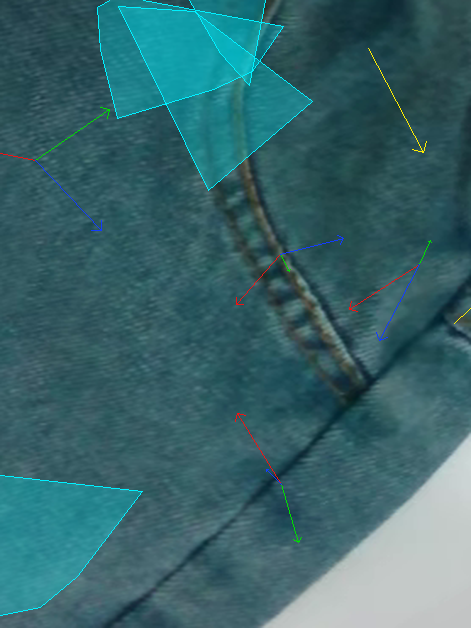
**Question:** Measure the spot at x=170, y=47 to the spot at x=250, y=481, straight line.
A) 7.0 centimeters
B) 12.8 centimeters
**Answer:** B

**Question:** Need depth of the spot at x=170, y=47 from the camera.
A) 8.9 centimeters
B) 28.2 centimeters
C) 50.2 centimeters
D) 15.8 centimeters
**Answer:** B

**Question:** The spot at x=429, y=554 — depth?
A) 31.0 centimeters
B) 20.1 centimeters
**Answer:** A

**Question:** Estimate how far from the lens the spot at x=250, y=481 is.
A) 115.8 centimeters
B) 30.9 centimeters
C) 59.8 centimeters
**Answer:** B

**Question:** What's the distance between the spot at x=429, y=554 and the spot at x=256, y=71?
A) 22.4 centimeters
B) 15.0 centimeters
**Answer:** B

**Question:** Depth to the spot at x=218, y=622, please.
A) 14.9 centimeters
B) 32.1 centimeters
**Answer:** B

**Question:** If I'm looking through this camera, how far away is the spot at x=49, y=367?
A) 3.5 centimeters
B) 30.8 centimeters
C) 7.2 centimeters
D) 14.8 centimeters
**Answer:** B

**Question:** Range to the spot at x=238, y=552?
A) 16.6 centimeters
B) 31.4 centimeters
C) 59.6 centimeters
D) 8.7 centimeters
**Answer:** B

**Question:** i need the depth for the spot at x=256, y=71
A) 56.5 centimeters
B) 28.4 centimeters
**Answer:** B

